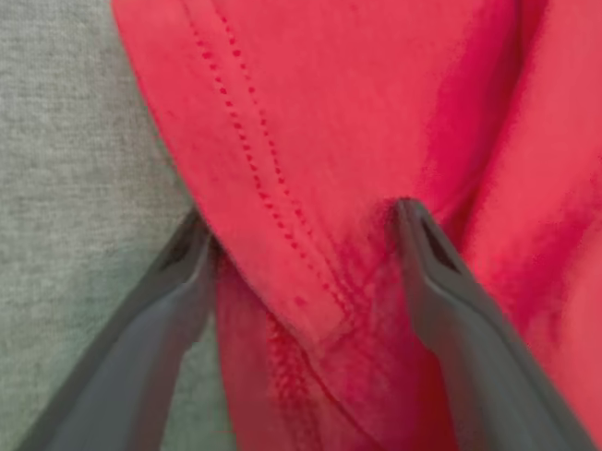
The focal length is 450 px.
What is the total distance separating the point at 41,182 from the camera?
85 mm

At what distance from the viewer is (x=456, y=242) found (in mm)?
107

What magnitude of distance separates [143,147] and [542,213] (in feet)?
0.31

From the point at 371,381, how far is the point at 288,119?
0.06 metres

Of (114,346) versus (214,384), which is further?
(214,384)

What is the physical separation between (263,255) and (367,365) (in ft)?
0.10

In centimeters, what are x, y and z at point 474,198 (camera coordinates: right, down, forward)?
(4.2, -0.7, 11.0)

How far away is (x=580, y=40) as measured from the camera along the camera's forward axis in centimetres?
10.9

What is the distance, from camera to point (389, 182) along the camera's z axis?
4.08 inches

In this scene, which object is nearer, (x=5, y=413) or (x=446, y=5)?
(x=5, y=413)

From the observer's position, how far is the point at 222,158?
8.8 cm

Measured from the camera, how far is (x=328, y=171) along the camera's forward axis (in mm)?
97

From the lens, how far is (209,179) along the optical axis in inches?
3.45

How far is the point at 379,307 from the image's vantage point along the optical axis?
0.324ft

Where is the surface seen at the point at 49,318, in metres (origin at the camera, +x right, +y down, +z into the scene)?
(-0.047, 0.017, 0.084)

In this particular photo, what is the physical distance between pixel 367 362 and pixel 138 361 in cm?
4.8

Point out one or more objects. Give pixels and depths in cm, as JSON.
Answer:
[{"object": "stitched hem", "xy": [249, 148], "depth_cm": 9.0}]
